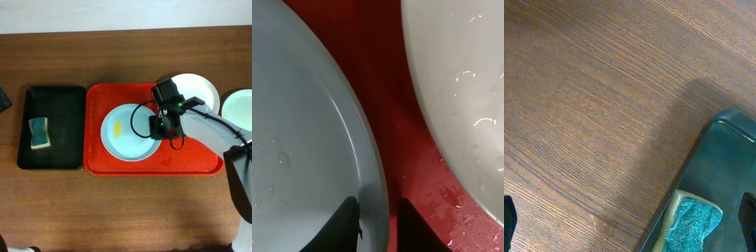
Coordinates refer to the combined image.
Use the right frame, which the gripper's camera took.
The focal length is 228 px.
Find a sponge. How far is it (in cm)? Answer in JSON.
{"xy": [691, 224], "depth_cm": 23.0}
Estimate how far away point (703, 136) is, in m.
0.267
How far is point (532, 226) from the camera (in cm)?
24.3
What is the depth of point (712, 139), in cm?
27.2
